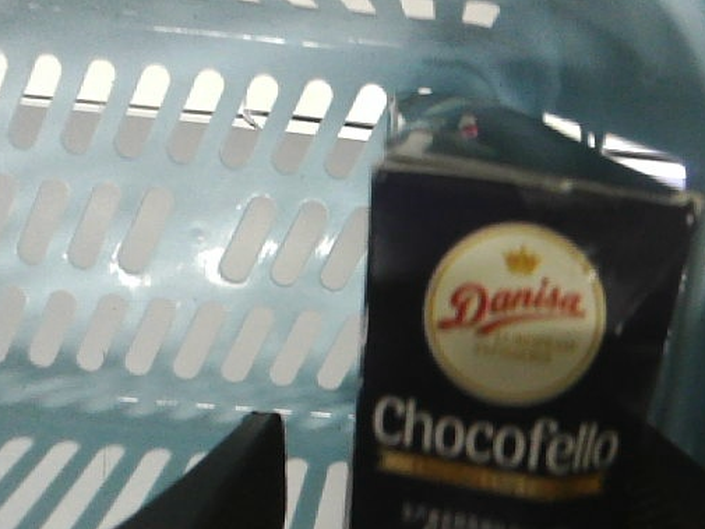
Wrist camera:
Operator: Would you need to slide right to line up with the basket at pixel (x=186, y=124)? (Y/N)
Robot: N
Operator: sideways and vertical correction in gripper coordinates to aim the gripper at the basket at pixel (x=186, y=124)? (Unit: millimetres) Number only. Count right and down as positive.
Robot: -79, -39
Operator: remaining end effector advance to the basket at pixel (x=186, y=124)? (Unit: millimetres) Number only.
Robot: 131
